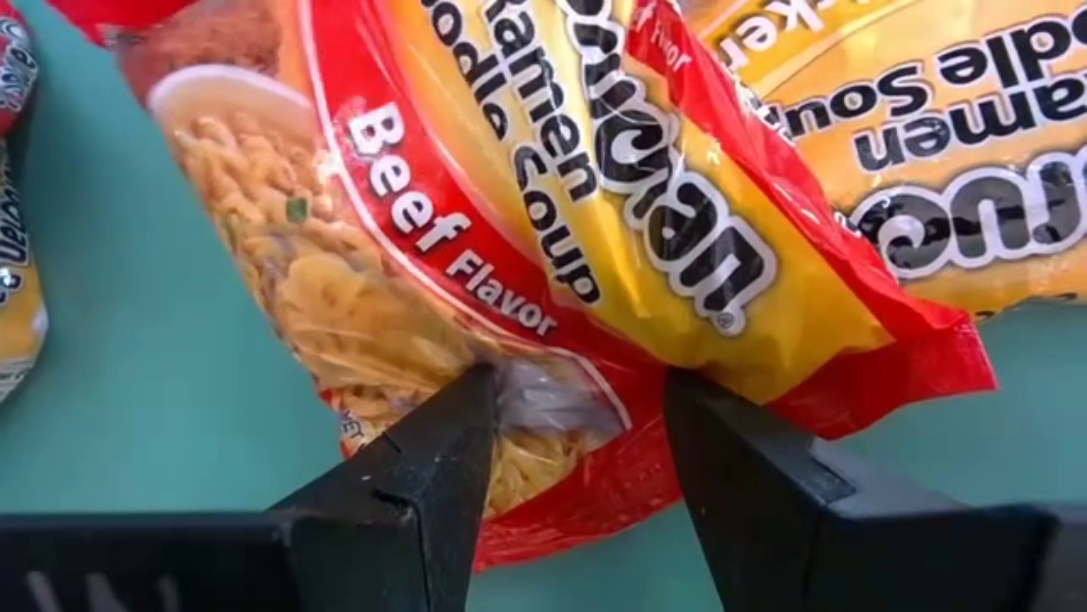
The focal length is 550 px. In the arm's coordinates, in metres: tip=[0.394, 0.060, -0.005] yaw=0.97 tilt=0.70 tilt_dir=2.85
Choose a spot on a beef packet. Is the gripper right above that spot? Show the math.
Beef packet: at (508, 255)
Going straight down, the gripper lands at: (597, 399)
Offset right in the picture ≈ -0.009 m
Offset up in the picture ≈ 0.020 m
Picture right, in the arm's axes = (cos(yaw), sin(yaw)) = (cos(0.97), sin(0.97)) = (0.565, 0.825)
Picture up, in the arm's axes = (-sin(yaw), cos(yaw)) = (-0.825, 0.565)
Move = offset right · picture right + offset up · picture up = -0.009 · (0.565, 0.825) + 0.020 · (-0.825, 0.565) = (-0.022, 0.004) m
New position = tip + move = (0.394, 0.060) + (-0.022, 0.004) = (0.372, 0.064) m
Distance to move = √((-0.022)² + 0.004²) = 0.022 m
Lined up (within 0.02 m)? 0.022 ≥ 0.02, so no
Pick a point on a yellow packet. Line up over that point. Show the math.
Yellow packet: at (884, 153)
Going straight down, the gripper lands at: (597, 399)
Offset right in the picture ≈ 0.054 m
Offset up in the picture ≈ 0.038 m
Picture right, in the arm's axes = (cos(yaw), sin(yaw)) = (cos(0.97), sin(0.97)) = (0.565, 0.825)
Picture up, in the arm's axes = (-sin(yaw), cos(yaw)) = (-0.825, 0.565)
Move = offset right · picture right + offset up · picture up = 0.054 · (0.565, 0.825) + 0.038 · (-0.825, 0.565) = (-0.001, 0.066) m
New position = tip + move = (0.394, 0.060) + (-0.001, 0.066) = (0.393, 0.126) m
Distance to move = √((-0.001)² + 0.066²) = 0.066 m
Lined up before moving (within 0.02 m)? 0.066 ≥ 0.02, so no
